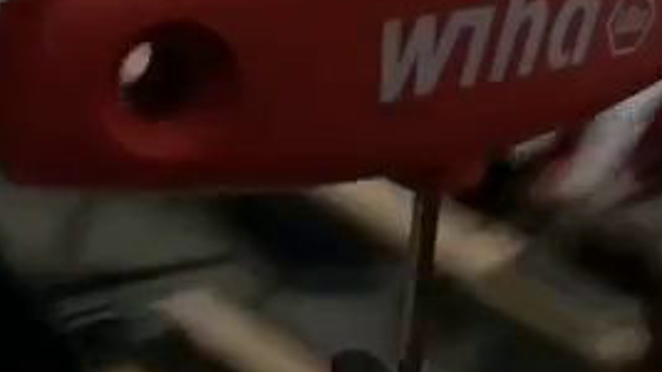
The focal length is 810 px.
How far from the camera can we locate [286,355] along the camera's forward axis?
64.4 centimetres

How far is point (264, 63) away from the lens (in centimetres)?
7.3

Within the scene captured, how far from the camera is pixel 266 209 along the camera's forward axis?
2623mm

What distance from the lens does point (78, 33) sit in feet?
0.223

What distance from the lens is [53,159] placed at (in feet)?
0.230

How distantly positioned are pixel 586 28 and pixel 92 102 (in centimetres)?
5.0

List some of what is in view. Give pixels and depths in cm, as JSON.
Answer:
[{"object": "red T-handled driver", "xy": [368, 26], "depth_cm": 7.6}]

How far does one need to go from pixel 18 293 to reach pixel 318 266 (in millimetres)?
2223

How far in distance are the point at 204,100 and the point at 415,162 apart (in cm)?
2.3

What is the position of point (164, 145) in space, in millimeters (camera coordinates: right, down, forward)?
(-15, -4, 73)

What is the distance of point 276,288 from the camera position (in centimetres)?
258.7

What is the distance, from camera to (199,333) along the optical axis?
0.589 m

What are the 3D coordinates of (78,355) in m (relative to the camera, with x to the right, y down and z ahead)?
(-0.096, 0.064, 0.298)

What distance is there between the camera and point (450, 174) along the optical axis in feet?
0.280
